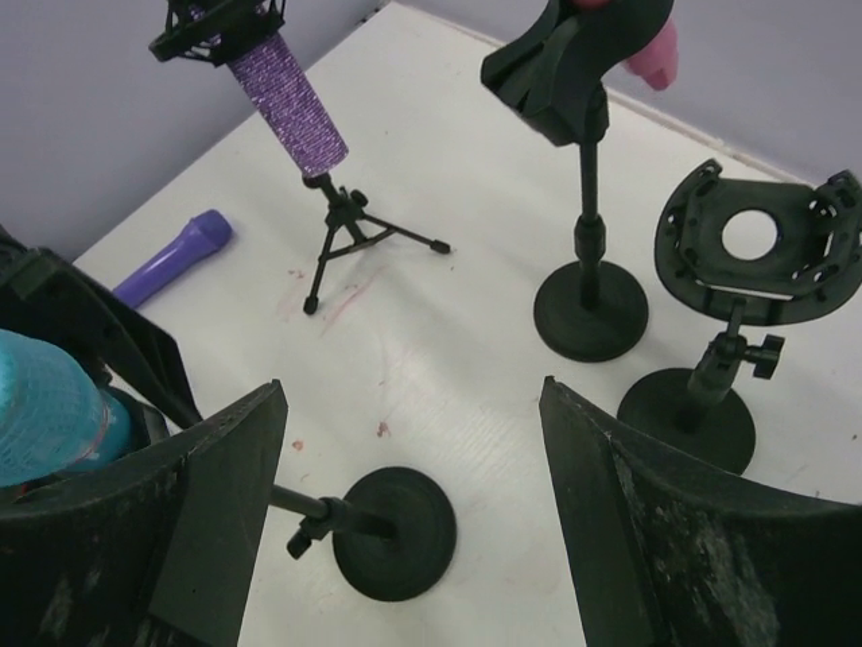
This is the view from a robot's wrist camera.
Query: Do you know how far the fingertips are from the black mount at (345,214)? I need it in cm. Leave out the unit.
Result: 44.9
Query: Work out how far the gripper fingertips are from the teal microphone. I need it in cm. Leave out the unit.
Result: 11.1
